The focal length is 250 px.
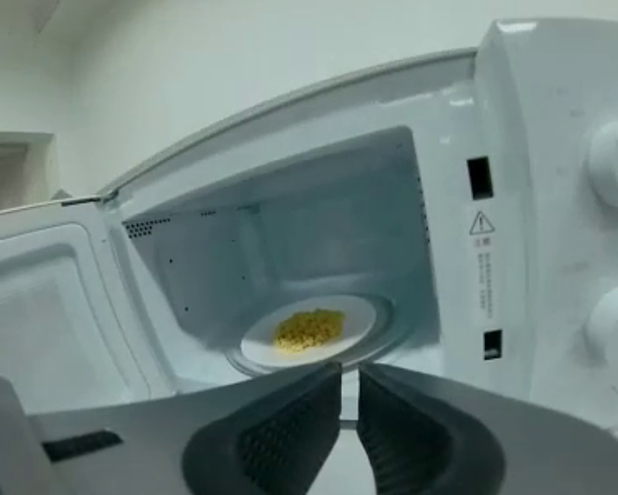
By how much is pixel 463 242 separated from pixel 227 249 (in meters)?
0.359

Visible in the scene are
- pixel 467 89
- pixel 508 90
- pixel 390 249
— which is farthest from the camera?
pixel 390 249

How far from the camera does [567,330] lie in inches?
3.76

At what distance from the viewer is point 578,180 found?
7.8 cm

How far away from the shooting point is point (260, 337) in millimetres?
309

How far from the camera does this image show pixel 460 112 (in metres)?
0.116

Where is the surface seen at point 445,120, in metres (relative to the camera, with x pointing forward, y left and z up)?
(0.123, -0.078, 0.074)

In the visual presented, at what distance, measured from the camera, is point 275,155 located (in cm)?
17.0

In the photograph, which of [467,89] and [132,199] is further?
[132,199]

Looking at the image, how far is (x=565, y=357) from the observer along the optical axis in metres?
0.097

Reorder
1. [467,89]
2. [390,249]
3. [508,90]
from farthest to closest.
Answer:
[390,249], [467,89], [508,90]

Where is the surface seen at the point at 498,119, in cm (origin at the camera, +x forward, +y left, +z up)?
(10.1, -9.9, 6.9)

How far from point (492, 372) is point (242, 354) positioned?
0.262 m

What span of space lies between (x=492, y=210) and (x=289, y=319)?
271 millimetres

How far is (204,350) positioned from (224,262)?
5.53 inches

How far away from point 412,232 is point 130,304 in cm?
39.7

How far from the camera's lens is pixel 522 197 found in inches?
4.06

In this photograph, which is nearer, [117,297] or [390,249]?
[117,297]

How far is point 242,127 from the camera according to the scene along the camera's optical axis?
172 millimetres

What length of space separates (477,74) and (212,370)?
35.4 centimetres

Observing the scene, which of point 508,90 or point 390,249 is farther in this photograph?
point 390,249

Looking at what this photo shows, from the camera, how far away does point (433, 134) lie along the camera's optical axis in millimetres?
129

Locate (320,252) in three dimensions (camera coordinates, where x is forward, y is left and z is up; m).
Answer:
(0.459, -0.021, -0.009)
